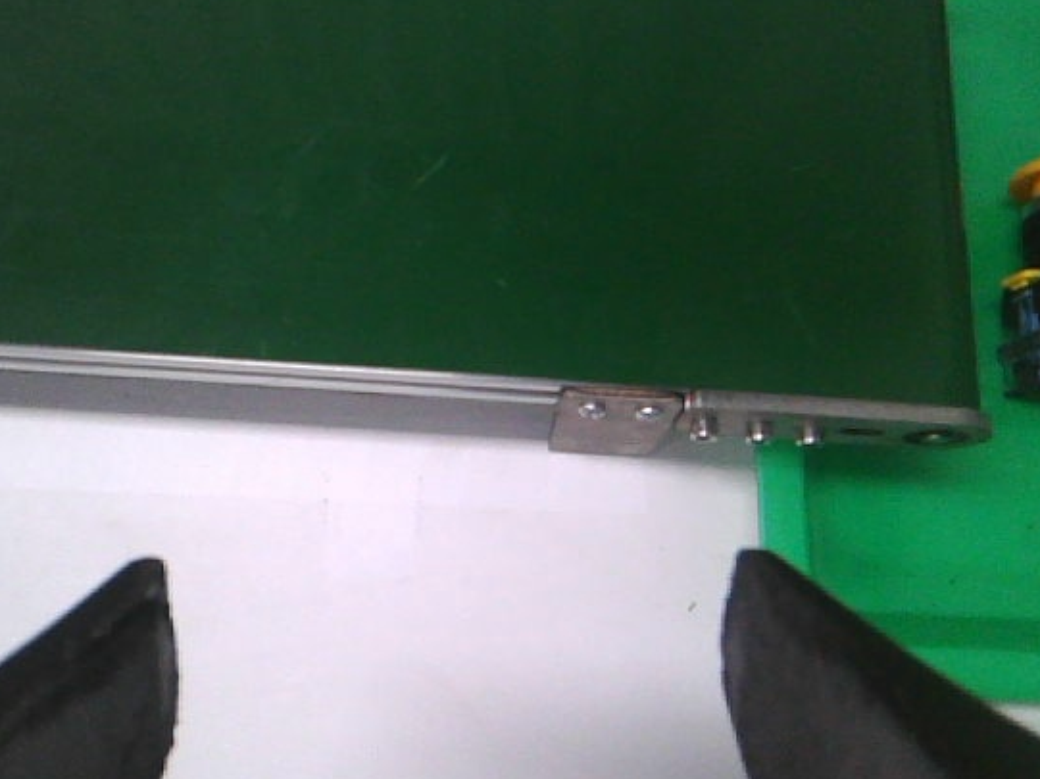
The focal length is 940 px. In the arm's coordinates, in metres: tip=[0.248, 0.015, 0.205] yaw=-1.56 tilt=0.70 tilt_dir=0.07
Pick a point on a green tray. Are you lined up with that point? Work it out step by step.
Green tray: at (944, 545)
Spot straight below the gripper: (506, 673)
Error right in the picture ~ 0.141 m
Error up in the picture ~ 0.036 m
Picture right, in the arm's axes = (cos(yaw), sin(yaw)) = (cos(-1.56), sin(-1.56)) = (0.011, -1.000)
Picture up, in the arm's axes = (-sin(yaw), cos(yaw)) = (1.000, 0.011)
Move = error right * picture right + error up * picture up = 0.141 * (0.011, -1.000) + 0.036 * (1.000, 0.011) = (0.038, -0.141) m
New position = tip + move = (0.248, 0.015) + (0.038, -0.141) = (0.286, -0.126) m
Length of the move = sqrt(0.038**2 + (-0.141)**2) = 0.146 m
Lined up (within 0.02 m)? 0.146 >= 0.02, so no
